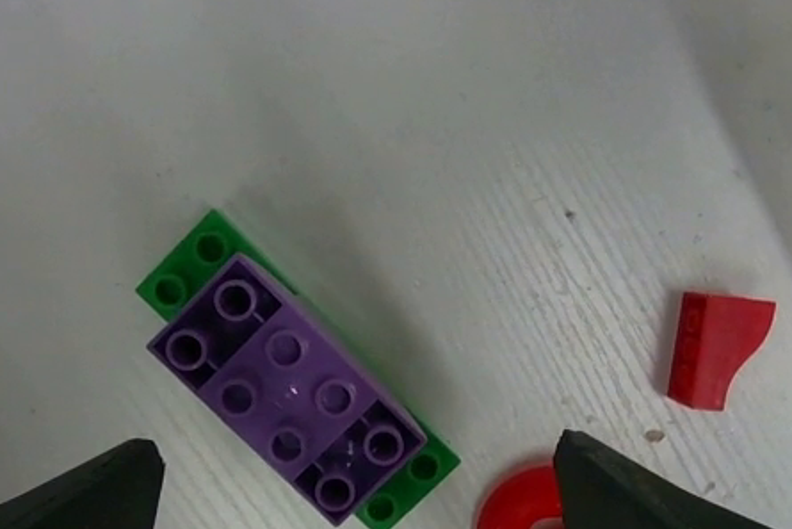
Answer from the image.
1. Suppose the image were accidentally flipped horizontally. Would the small red lego at (x=723, y=328) then show up to the left or right of the purple brick at (x=248, y=349)?
left
2. Should the operator aim the camera further right or left to frame the green base brick at (x=212, y=239) in the middle?
left
3. Scanning upward from the bottom edge of the image, which of the small red lego at (x=723, y=328) or the green base brick at (x=212, y=239) do you hit last?
the green base brick
4. To make the small red lego at (x=723, y=328)'s bounding box enclose the purple brick at (x=248, y=349) as well, do you extend it on the left or right side?
left
